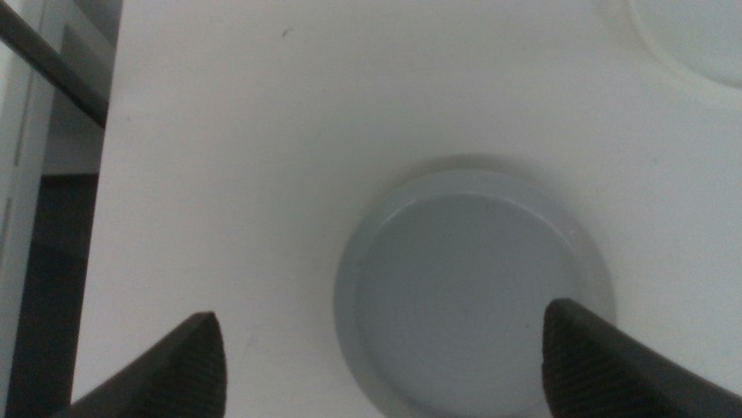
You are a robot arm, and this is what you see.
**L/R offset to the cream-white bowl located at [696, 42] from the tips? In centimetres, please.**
right 26.1

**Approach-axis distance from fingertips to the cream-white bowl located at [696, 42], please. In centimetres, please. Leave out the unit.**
34.7

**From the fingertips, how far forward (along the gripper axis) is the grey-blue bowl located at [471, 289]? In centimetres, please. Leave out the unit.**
21.8

